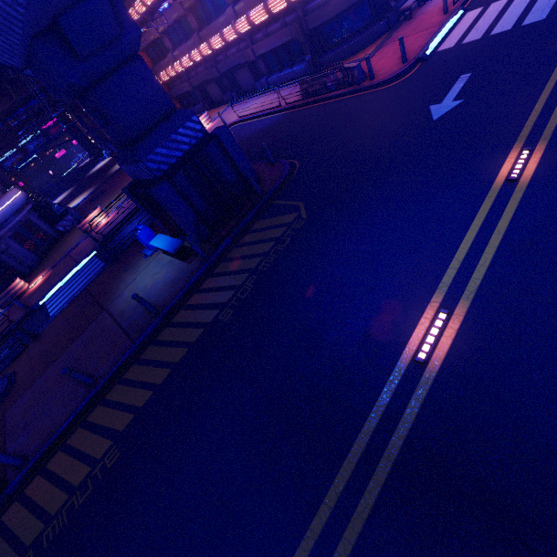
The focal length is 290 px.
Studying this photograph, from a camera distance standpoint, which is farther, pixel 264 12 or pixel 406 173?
pixel 264 12

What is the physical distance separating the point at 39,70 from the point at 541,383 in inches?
595

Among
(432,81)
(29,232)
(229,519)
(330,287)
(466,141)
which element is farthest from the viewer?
(29,232)

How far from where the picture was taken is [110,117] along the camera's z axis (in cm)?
999

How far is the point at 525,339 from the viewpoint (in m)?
4.83

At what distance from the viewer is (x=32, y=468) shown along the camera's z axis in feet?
27.7

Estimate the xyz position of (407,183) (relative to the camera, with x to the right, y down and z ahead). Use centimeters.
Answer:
(383, -280, 867)

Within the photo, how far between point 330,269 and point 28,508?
10.1m

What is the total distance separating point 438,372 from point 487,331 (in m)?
1.12

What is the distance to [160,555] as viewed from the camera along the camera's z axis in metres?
5.38

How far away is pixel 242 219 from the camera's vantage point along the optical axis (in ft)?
38.6

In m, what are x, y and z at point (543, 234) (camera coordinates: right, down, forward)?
(5.25, -0.87, 5.79)

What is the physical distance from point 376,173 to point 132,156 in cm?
871

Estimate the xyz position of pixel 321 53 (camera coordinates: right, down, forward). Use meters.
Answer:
(2.88, -14.94, 19.46)

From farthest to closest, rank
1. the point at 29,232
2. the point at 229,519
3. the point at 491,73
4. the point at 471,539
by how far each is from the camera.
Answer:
the point at 29,232 → the point at 491,73 → the point at 229,519 → the point at 471,539

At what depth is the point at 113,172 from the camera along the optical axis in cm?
3445

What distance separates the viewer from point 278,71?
22386 mm

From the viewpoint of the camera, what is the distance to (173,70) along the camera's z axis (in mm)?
27930

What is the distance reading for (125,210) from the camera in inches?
781

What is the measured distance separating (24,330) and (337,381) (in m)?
15.1

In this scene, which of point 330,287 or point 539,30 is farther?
point 539,30

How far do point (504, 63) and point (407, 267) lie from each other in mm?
9452

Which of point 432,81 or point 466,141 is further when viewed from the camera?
point 432,81
